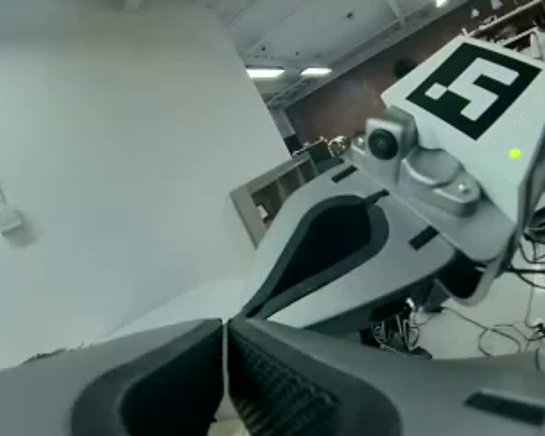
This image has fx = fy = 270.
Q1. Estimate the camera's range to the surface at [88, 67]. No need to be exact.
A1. 40 in

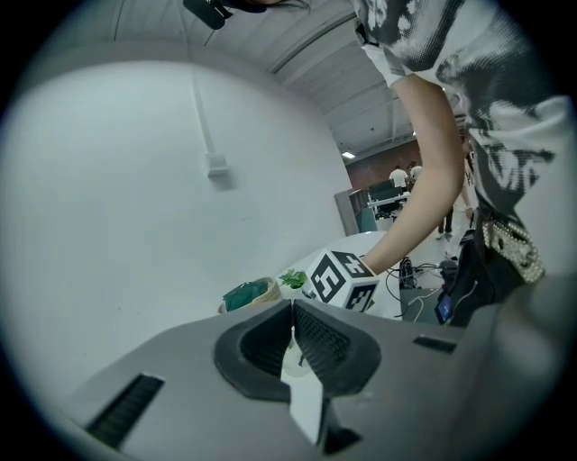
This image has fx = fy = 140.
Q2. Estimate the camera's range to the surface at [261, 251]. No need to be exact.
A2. 24 in

